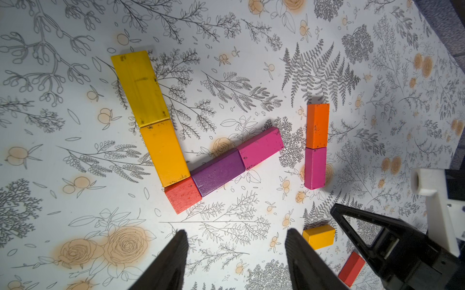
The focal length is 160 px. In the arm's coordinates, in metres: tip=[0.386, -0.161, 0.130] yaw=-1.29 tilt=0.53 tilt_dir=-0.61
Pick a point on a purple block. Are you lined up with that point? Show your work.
Purple block: at (218, 172)
Spot straight below the gripper: (199, 180)
Error right in the picture ≈ 0.023 m
Error up in the picture ≈ 0.006 m
Picture right, in the arm's axes = (cos(yaw), sin(yaw)) = (cos(-1.29), sin(-1.29)) = (0.277, -0.961)
Picture up, in the arm's axes = (-sin(yaw), cos(yaw)) = (0.961, 0.277)
Move = error right × picture right + error up × picture up = 0.023 × (0.277, -0.961) + 0.006 × (0.961, 0.277) = (0.012, -0.020) m
Goal = tip + move = (0.386, -0.161) + (0.012, -0.020) = (0.398, -0.181) m
Distance to move = √(0.012² + (-0.020)²) = 0.023 m
Lined up (within 0.02 m)? 0.023 ≥ 0.02, so no
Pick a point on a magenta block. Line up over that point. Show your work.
Magenta block: at (260, 148)
Spot straight below the gripper: (199, 180)
Error right in the picture ≈ 0.077 m
Error up in the picture ≈ 0.029 m
Picture right, in the arm's axes = (cos(yaw), sin(yaw)) = (cos(-1.29), sin(-1.29)) = (0.277, -0.961)
Picture up, in the arm's axes = (-sin(yaw), cos(yaw)) = (0.961, 0.277)
Move = error right × picture right + error up × picture up = 0.077 × (0.277, -0.961) + 0.029 × (0.961, 0.277) = (0.049, -0.066) m
Goal = tip + move = (0.386, -0.161) + (0.049, -0.066) = (0.435, -0.227) m
Distance to move = √(0.049² + (-0.066)²) = 0.082 m
Lined up before moving (within 0.02 m)? 0.082 ≥ 0.02, so no
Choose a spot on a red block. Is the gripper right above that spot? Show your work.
Red block: at (183, 194)
Spot straight below the gripper: (199, 180)
Error right in the picture ≈ -0.017 m
Error up in the picture ≈ -0.013 m
Picture right, in the arm's axes = (cos(yaw), sin(yaw)) = (cos(-1.29), sin(-1.29)) = (0.277, -0.961)
Picture up, in the arm's axes = (-sin(yaw), cos(yaw)) = (0.961, 0.277)
Move = error right × picture right + error up × picture up = -0.017 × (0.277, -0.961) + (-0.013) × (0.961, 0.277) = (-0.017, 0.013) m
Goal = tip + move = (0.386, -0.161) + (-0.017, 0.013) = (0.369, -0.148) m
Distance to move = √((-0.017)² + 0.013²) = 0.021 m
Lined up (within 0.02 m)? 0.021 ≥ 0.02, so no
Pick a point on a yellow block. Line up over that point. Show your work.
Yellow block: at (141, 88)
Spot straight below the gripper: (199, 180)
Error right in the picture ≈ -0.049 m
Error up in the picture ≈ 0.089 m
Picture right, in the arm's axes = (cos(yaw), sin(yaw)) = (cos(-1.29), sin(-1.29)) = (0.277, -0.961)
Picture up, in the arm's axes = (-sin(yaw), cos(yaw)) = (0.961, 0.277)
Move = error right × picture right + error up × picture up = -0.049 × (0.277, -0.961) + 0.089 × (0.961, 0.277) = (0.072, 0.072) m
Goal = tip + move = (0.386, -0.161) + (0.072, 0.072) = (0.458, -0.089) m
Distance to move = √(0.072² + 0.072²) = 0.102 m
Lined up before moving (within 0.02 m)? 0.102 ≥ 0.02, so no
